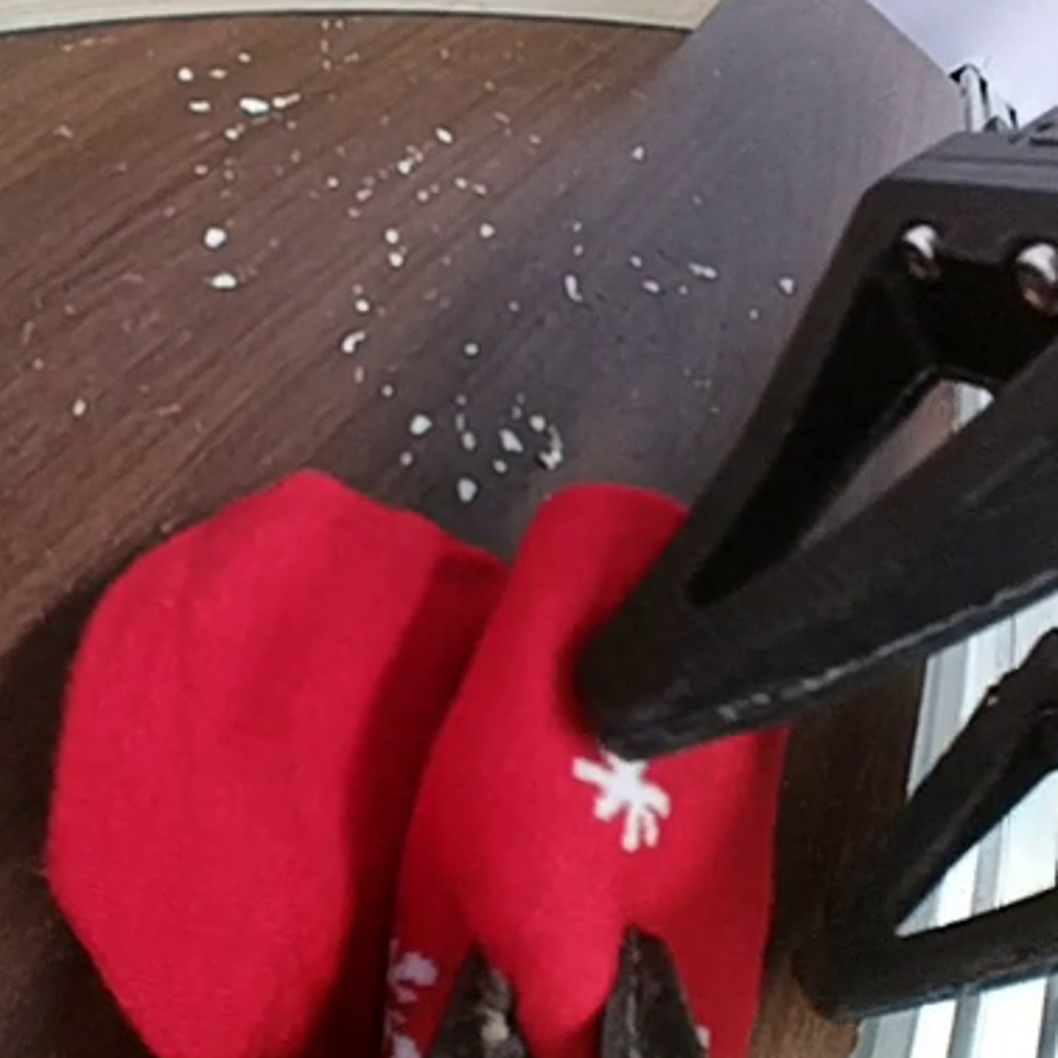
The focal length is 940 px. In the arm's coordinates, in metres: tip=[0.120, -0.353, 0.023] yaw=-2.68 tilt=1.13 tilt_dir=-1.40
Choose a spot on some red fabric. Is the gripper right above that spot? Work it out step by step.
Red fabric: at (270, 670)
Going straight down, the gripper lands at: (474, 989)
Gap right in the picture ~ -0.035 m
Gap up in the picture ~ 0.031 m
Picture right, in the arm's axes = (cos(yaw), sin(yaw)) = (cos(-2.68), sin(-2.68)) = (-0.895, -0.445)
Picture up, in the arm's axes = (-sin(yaw), cos(yaw)) = (0.445, -0.895)
Move = gap right * picture right + gap up * picture up = -0.035 * (-0.895, -0.445) + 0.031 * (0.445, -0.895) = (0.045, -0.012) m
Target = tip + move = (0.120, -0.353) + (0.045, -0.012) = (0.165, -0.365) m
Length of the move = sqrt(0.045**2 + (-0.012)**2) = 0.047 m
Lined up (within 0.02 m)? 0.047 >= 0.02, so no
